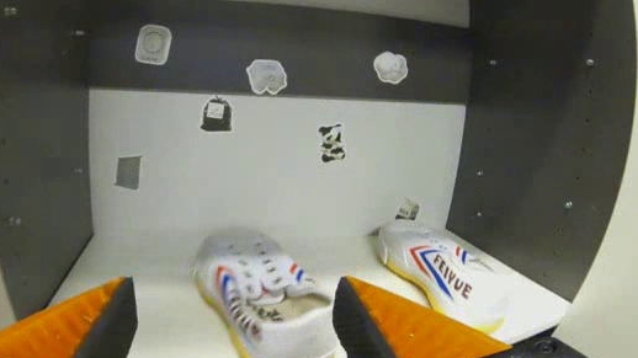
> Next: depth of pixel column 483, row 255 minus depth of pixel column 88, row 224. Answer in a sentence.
Taking pixel column 88, row 224 as the reference, pixel column 483, row 255 is farther away by 67 mm.
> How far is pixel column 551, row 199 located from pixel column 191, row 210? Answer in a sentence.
Taking depth into account, pixel column 551, row 199 and pixel column 191, row 210 are 397 mm apart.
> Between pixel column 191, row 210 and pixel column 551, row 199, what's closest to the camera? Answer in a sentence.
In the comparison between pixel column 191, row 210 and pixel column 551, row 199, the closer to the camera is pixel column 551, row 199.
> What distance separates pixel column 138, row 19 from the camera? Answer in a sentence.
The camera depth at pixel column 138, row 19 is 350 mm.
